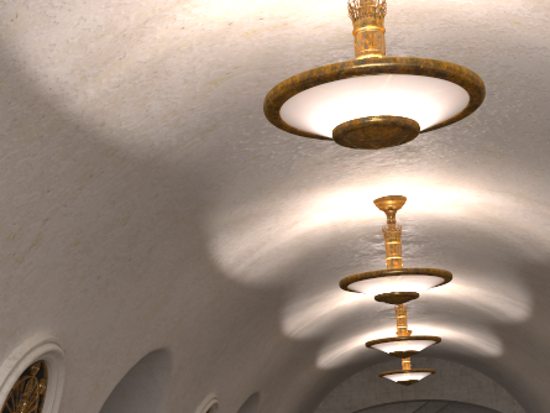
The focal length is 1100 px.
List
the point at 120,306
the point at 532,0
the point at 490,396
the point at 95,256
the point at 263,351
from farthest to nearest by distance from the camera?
the point at 490,396 > the point at 263,351 > the point at 120,306 > the point at 95,256 > the point at 532,0

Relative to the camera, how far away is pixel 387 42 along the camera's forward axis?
20.7ft

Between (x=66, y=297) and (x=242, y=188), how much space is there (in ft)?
5.47

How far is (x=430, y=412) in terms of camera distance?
25.0m

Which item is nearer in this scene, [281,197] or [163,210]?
[163,210]

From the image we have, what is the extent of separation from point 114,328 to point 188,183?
1.63m

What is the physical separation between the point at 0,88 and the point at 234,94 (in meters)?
1.84

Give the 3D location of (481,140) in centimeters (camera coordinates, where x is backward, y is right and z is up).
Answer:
(-799, 150, 48)

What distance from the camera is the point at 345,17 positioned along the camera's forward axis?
5927mm

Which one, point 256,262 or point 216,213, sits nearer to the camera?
point 216,213

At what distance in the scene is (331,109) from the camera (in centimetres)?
481

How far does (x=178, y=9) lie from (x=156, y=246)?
311cm

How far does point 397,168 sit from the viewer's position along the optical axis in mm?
8893

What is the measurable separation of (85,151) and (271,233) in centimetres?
387

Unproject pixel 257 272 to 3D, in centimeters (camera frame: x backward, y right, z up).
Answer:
(-1084, -17, -66)

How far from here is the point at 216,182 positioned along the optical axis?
7866 mm

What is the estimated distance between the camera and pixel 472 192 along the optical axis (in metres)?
9.45

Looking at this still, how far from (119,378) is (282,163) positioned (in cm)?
253

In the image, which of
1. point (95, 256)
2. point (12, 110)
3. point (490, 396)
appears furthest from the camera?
point (490, 396)

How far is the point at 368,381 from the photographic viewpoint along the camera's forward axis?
23700mm

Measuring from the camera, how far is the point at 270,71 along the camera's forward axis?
21.1 feet

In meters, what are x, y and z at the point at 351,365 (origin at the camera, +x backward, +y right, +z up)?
(-21.98, 1.55, -3.21)

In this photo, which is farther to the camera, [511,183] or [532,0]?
[511,183]
